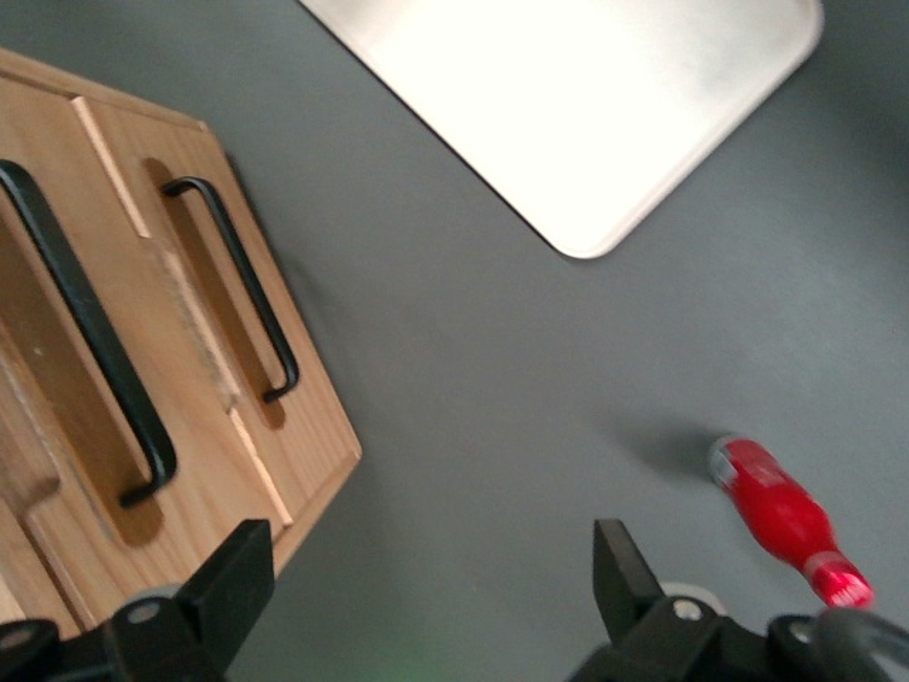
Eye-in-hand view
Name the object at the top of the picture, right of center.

a shiny metal tray

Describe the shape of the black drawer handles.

They are long, straight bars that bend at both ends to meet the drawers.

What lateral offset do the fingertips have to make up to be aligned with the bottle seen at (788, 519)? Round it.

Probably 24 cm right.

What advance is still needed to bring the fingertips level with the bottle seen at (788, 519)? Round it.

Around 22 cm to go.

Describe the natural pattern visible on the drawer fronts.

wood grain

